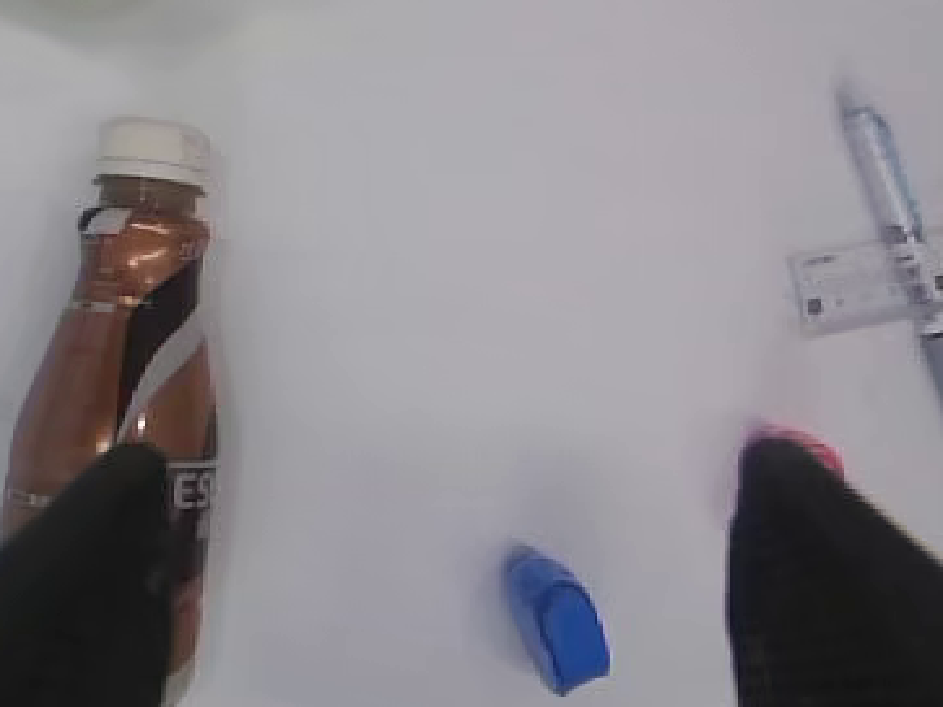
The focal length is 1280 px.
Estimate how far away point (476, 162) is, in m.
0.429
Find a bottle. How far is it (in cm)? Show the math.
Position in the image: (125, 367)
Edges: (28, 399), (213, 420)
Size in the image = sqrt((213 - 28)^2 + (420 - 399)^2) = 186 px
Real size ≈ 5.1 cm
Depth = focal length * real size / size in the image = 1280 * 5.1 / 186 = 35.1 cm
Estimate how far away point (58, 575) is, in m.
0.092
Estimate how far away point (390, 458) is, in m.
0.413
